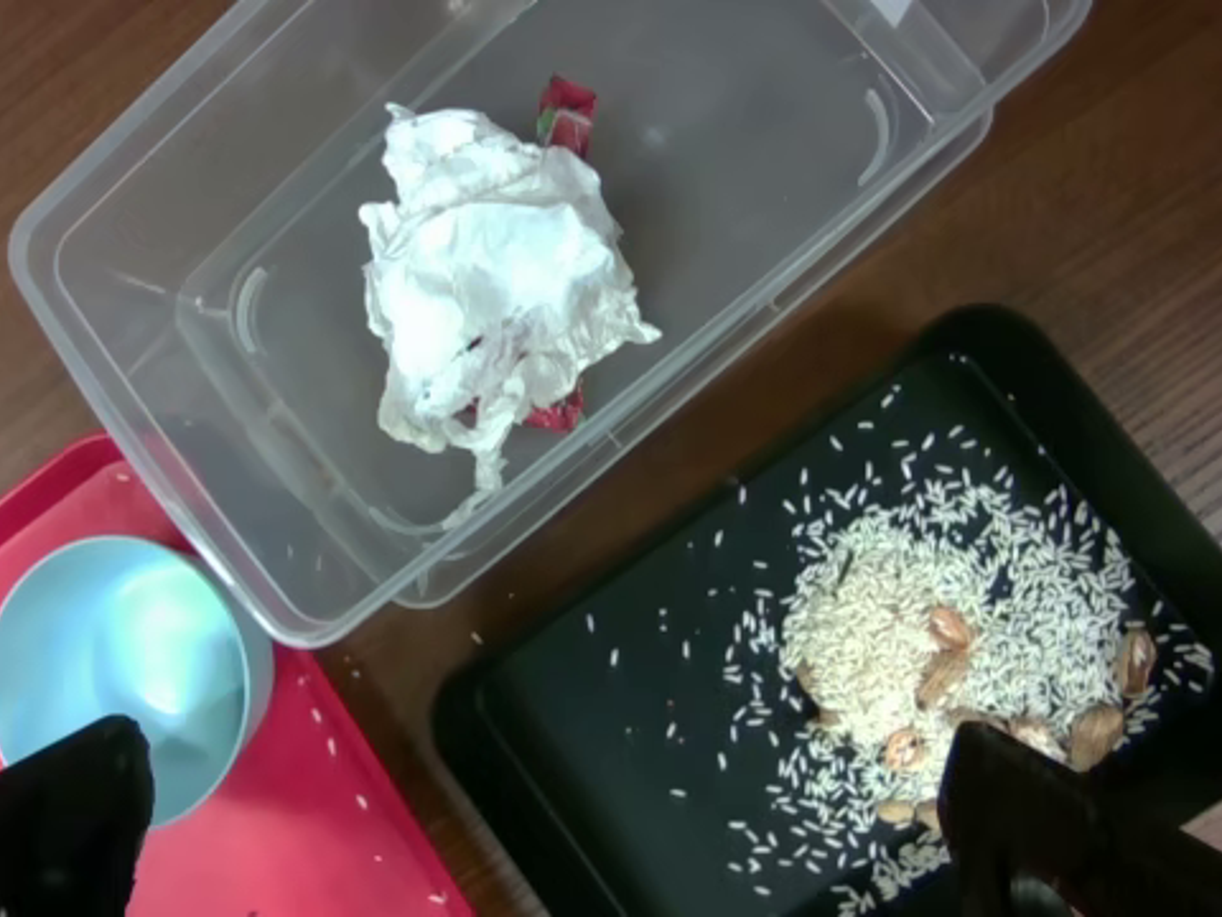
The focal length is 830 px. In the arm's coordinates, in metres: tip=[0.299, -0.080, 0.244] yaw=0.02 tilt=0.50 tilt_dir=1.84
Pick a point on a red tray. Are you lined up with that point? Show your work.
Red tray: at (337, 739)
Spot straight below the gripper: (628, 571)
Error right in the picture ≈ -0.128 m
Error up in the picture ≈ -0.077 m
Picture right, in the arm's axes = (cos(yaw), sin(yaw)) = (cos(0.02), sin(0.02)) = (1.000, 0.020)
Picture up, in the arm's axes = (-sin(yaw), cos(yaw)) = (-0.020, 1.000)
Move = error right × picture right + error up × picture up = -0.128 × (1.000, 0.020) + (-0.077) × (-0.020, 1.000) = (-0.126, -0.080) m
Target = tip + move = (0.299, -0.080) + (-0.126, -0.080) = (0.173, -0.160) m
Distance to move = √((-0.126)² + (-0.080)²) = 0.149 m
Lined up (within 0.02 m)? 0.149 ≥ 0.02, so no
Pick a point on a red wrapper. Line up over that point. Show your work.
Red wrapper: at (566, 113)
Spot straight below the gripper: (628, 571)
Error right in the picture ≈ -0.023 m
Error up in the picture ≈ 0.180 m
Picture right, in the arm's axes = (cos(yaw), sin(yaw)) = (cos(0.02), sin(0.02)) = (1.000, 0.020)
Picture up, in the arm's axes = (-sin(yaw), cos(yaw)) = (-0.020, 1.000)
Move = error right × picture right + error up × picture up = -0.023 × (1.000, 0.020) + 0.180 × (-0.020, 1.000) = (-0.027, 0.180) m
Target = tip + move = (0.299, -0.080) + (-0.027, 0.180) = (0.272, 0.100) m
Distance to move = √((-0.027)² + 0.180²) = 0.182 m
Lined up before the move (within 0.02 m)? 0.182 ≥ 0.02, so no
